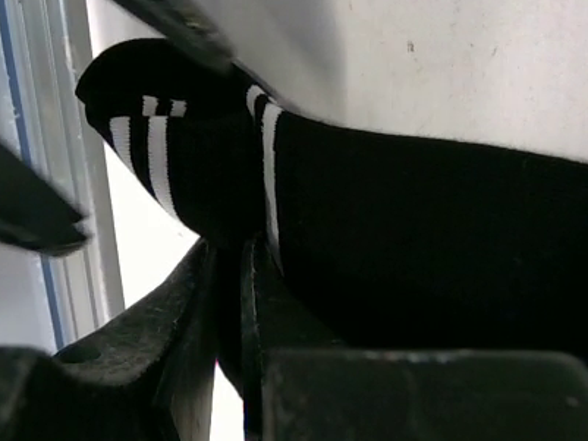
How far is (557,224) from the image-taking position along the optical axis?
0.09 m

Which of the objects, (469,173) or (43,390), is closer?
(43,390)

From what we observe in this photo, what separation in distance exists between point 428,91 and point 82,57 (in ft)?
0.49

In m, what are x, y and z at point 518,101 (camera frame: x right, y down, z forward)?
(0.036, -0.019, 0.093)

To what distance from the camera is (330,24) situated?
4.58 inches

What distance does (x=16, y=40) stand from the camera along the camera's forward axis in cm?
24.3

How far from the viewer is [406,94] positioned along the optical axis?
10.8 cm

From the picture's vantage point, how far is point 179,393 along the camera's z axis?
86 mm

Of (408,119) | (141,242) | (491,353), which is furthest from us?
(141,242)

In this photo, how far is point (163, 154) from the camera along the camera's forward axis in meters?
0.13

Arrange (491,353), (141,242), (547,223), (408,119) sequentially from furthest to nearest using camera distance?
(141,242) > (408,119) > (547,223) > (491,353)

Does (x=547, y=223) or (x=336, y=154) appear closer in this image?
(x=547, y=223)

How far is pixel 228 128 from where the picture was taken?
12.9 cm

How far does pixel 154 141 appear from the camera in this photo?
125mm

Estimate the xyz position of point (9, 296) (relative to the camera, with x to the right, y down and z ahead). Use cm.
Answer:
(-19.0, 5.1, 37.7)

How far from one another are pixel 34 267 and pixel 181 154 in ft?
0.71

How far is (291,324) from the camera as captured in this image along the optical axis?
9.0 centimetres

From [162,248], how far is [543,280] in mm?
138

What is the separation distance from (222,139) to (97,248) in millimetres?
135

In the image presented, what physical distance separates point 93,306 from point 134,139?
16.0 cm

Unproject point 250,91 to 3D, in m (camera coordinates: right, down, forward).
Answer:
(-0.010, -0.030, 0.132)

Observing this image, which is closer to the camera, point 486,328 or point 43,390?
point 43,390
